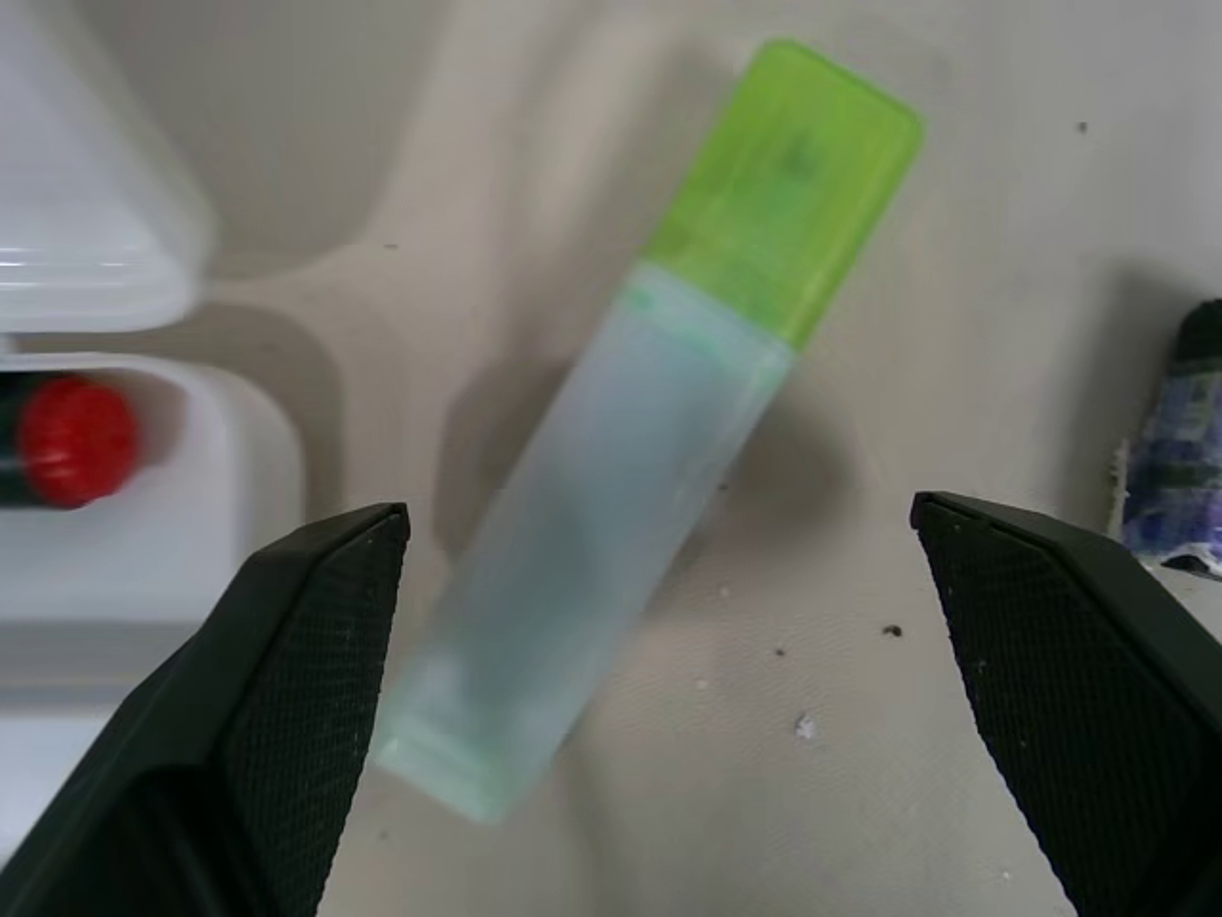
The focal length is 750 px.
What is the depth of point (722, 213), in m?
0.099
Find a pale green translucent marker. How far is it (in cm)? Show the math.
Location: (808, 153)
Edge pixels: (432, 794), (853, 75)
Size in the image = sqrt((853 - 432)^2 + (794 - 75)^2) = 833 px
True size ≈ 11.2 cm
Depth = focal length * true size / size in the image = 750 * 11.2 / 833 = 10.1 cm
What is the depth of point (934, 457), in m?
0.114
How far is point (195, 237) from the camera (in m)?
0.110
